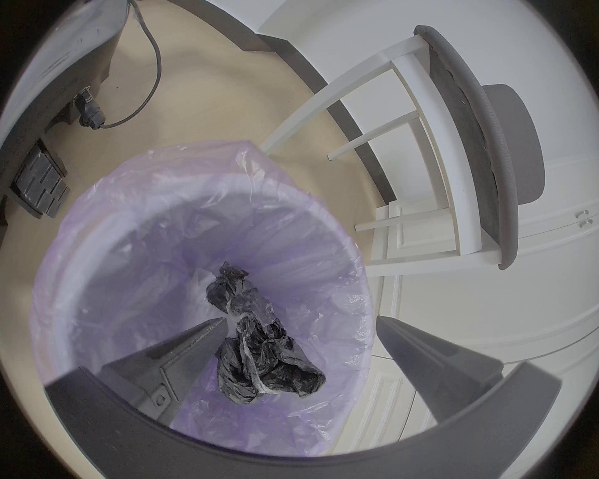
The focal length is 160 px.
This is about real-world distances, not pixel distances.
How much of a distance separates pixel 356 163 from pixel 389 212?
0.338 meters

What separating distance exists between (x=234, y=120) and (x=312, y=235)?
0.417 m

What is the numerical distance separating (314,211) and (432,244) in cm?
68.8

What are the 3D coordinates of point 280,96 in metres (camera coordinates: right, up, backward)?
(-0.072, 0.555, -0.499)

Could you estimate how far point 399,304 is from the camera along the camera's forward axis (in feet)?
1.687

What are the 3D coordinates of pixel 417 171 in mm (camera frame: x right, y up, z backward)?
(740, 426, -834)

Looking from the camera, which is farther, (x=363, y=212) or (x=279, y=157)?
(x=363, y=212)

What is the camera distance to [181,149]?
24.1 centimetres

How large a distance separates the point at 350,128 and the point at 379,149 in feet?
0.697

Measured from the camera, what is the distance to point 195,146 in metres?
0.264

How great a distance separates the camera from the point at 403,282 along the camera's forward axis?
0.554 meters

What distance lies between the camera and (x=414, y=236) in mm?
634

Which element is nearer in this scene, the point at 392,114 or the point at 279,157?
the point at 279,157

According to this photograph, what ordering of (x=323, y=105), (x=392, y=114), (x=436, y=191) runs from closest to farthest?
(x=323, y=105) → (x=436, y=191) → (x=392, y=114)

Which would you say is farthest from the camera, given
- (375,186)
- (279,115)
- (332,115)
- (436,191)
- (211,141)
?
(375,186)

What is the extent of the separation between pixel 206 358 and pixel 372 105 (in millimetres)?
1062

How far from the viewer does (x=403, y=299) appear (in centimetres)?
51.5

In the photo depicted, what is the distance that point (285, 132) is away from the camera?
0.304 metres

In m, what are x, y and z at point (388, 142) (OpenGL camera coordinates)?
(0.516, 0.564, -0.775)

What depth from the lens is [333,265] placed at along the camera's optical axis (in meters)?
0.153

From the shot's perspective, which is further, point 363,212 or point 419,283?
point 363,212

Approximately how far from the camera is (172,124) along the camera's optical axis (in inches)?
9.30
